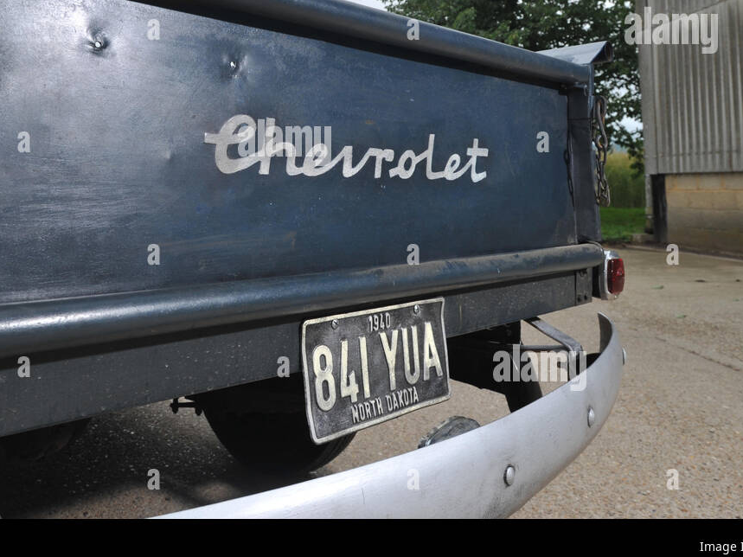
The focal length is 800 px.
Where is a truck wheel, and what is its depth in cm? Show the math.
Location: (268, 427)
Edges: (198, 394), (334, 457)
Span in the image = √((334 − 198)² + (457 − 394)²) = 150 px
True span ≈ 33.2 cm
Depth = focal length × true span / span in the image = 800 × 33.2 / 150 = 177.1 cm
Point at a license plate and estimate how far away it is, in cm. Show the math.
Location: (373, 365)
Edges: (305, 399), (443, 330)
Span in the image = √((443 − 305)² + (399 − 330)²) = 154 px
True span ≈ 24.2 cm
Depth = focal length × true span / span in the image = 800 × 24.2 / 154 = 125.7 cm
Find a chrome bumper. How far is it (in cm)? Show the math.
Location: (460, 462)
Edges: (170, 516), (611, 408)
Span in the image = √((611 − 170)² + (516 − 408)²) = 454 px
True span ≈ 63.3 cm
Depth = focal length × true span / span in the image = 800 × 63.3 / 454 = 111.5 cm
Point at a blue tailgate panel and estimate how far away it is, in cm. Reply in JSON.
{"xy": [169, 172], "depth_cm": 108.9}
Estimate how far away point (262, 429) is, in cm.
181.7
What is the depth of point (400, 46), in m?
1.372
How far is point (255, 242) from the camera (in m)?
1.176
